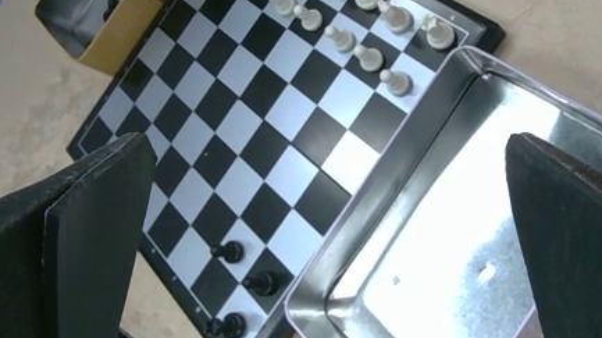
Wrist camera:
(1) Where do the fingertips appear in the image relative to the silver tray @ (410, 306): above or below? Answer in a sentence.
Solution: In the image, the fingertips are above the silver tray @ (410, 306).
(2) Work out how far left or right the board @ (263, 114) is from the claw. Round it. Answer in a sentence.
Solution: It's 0.05 m to the left.
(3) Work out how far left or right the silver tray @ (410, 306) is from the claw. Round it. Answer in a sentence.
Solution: It's 0.05 m to the right.
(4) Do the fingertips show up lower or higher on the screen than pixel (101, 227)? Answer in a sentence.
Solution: In the image, the fingertips appear higher than pixel (101, 227).
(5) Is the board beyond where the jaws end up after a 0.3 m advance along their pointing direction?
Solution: No
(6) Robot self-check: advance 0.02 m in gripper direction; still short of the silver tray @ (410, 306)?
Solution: Yes
